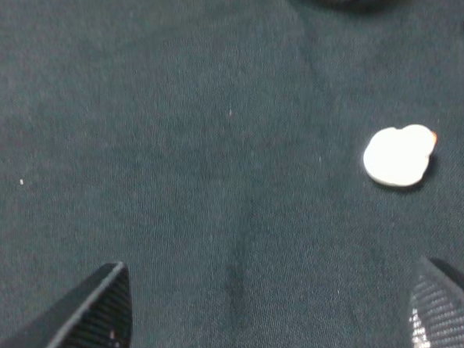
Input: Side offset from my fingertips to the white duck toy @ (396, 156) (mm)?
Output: Just about 100 mm right.
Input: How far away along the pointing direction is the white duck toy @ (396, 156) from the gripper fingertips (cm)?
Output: I'd say 21.9 cm.
